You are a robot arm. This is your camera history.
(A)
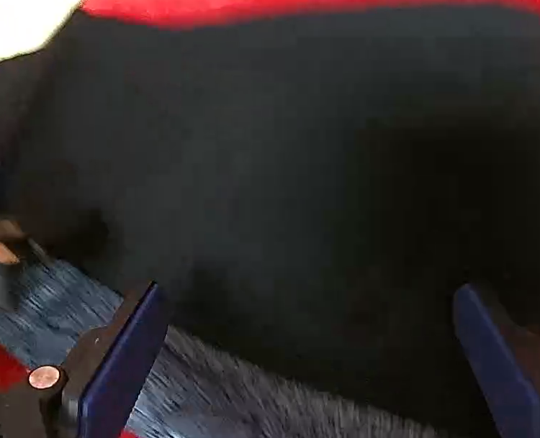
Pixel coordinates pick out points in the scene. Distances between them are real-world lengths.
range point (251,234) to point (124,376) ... 7.5 cm
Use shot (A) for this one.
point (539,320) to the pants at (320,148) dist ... 9.6 cm
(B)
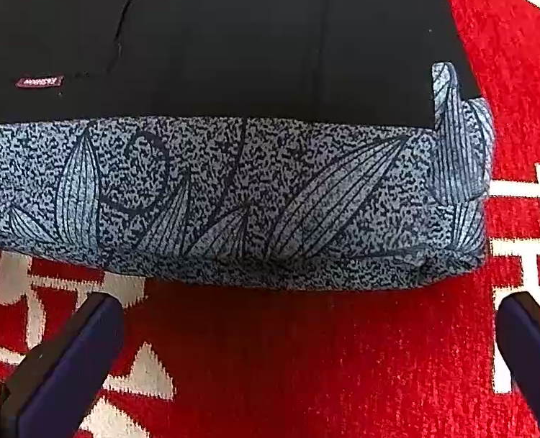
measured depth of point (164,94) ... 14.6 cm
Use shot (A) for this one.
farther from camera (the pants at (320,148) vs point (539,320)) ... the pants at (320,148)
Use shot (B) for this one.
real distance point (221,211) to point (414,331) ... 9.4 cm
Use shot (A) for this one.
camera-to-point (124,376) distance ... 9.2 cm
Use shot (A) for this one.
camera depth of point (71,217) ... 19.0 cm
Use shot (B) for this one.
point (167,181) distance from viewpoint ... 13.7 cm
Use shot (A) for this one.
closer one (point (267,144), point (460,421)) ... point (460,421)
